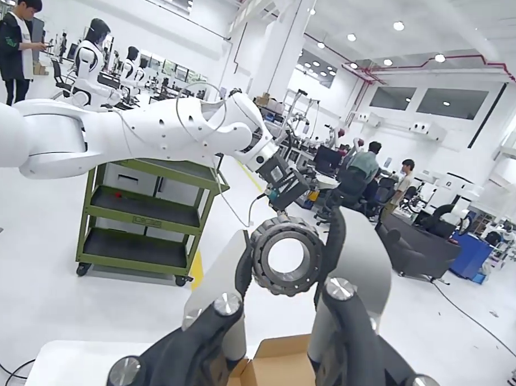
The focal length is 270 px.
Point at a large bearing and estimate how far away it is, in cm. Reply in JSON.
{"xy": [279, 228], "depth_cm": 12.9}
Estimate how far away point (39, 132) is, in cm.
39.4
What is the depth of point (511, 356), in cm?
274.4
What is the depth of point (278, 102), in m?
4.762
